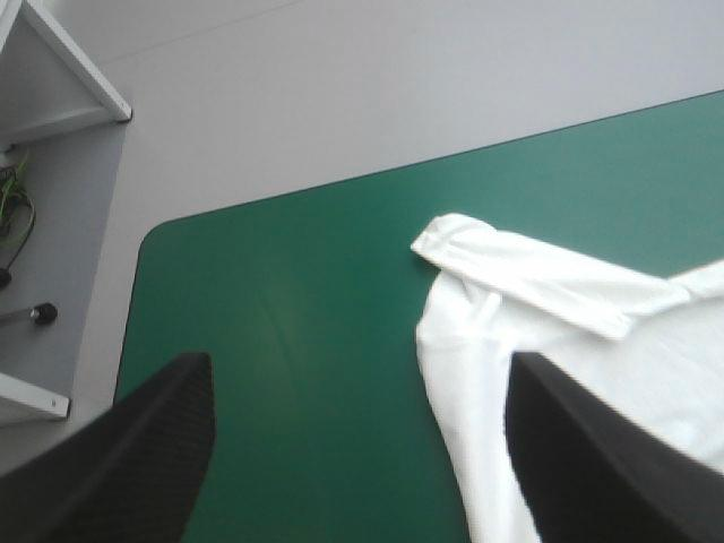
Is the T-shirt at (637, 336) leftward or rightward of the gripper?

right

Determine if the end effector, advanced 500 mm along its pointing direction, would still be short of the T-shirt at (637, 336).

No

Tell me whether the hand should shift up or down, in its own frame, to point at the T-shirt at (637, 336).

Down

